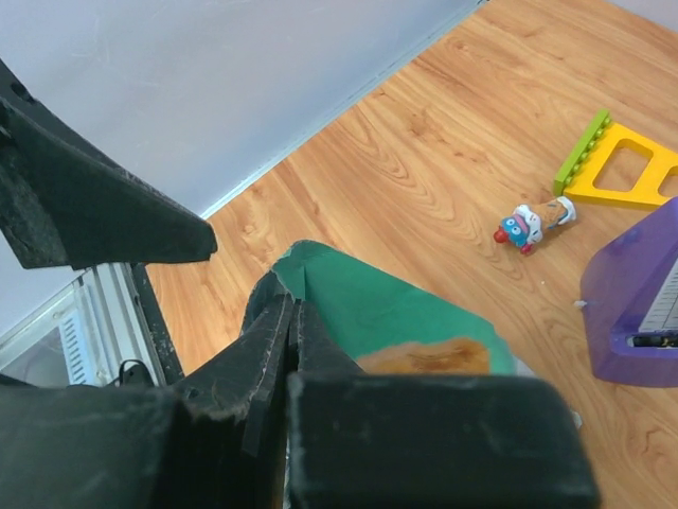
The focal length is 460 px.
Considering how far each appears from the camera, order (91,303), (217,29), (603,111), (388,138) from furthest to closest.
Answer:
(91,303)
(388,138)
(217,29)
(603,111)

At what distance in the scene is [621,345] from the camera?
0.36 m

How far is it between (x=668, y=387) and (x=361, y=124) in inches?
17.77

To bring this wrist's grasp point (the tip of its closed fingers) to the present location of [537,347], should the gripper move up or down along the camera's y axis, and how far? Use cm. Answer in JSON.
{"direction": "down", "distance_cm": 7.1}

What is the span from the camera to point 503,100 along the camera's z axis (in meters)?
0.57

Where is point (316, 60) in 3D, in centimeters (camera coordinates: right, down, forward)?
(-3.3, -27.5, 64.3)

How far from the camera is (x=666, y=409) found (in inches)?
15.42

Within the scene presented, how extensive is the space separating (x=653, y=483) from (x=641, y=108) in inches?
14.71

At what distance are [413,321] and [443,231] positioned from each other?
35.5 cm

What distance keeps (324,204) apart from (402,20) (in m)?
0.30

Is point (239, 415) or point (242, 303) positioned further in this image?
point (242, 303)

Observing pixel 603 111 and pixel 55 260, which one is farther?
pixel 603 111

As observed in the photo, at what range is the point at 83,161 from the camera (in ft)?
0.47

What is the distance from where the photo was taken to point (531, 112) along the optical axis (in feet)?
1.82

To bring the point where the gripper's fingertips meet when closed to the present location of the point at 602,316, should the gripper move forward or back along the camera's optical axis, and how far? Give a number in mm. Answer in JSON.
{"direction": "forward", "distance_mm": 236}

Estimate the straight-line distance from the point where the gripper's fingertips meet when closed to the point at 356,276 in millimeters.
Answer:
36

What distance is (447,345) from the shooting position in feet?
0.63

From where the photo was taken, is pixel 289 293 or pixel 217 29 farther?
pixel 217 29

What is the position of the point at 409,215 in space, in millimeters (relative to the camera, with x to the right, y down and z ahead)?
(83, -46, 550)

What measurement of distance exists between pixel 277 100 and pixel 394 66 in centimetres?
18.3

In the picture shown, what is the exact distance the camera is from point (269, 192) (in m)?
0.64

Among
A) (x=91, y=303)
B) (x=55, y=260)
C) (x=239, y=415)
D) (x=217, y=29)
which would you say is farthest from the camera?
(x=91, y=303)

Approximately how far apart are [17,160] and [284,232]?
1.523ft

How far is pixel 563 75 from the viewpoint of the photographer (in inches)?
22.06

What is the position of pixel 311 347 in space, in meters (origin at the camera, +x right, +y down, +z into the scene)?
(-0.006, 0.020, 0.098)

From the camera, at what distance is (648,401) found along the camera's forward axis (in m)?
0.40

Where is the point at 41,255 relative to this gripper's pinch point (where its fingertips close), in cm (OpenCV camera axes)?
(-9.6, -1.7, 1.4)
